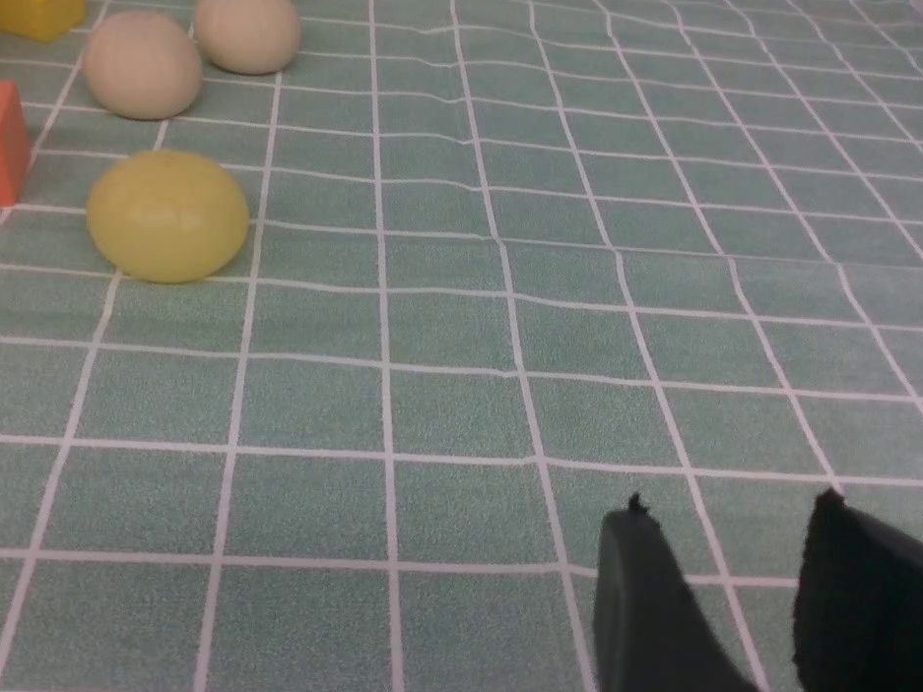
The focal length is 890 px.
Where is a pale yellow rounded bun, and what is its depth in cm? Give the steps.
Pixel: (139, 63)
Edge pixels: (82, 64), (201, 64)
Span in the image = 201 - 82 = 119 px
Physical span ~ 5.2 cm
Depth = focal length * physical span / span in the image = 890 * 5.2 / 119 = 38.9 cm
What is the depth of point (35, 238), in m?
0.34
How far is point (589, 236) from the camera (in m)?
0.37
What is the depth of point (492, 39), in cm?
49.9
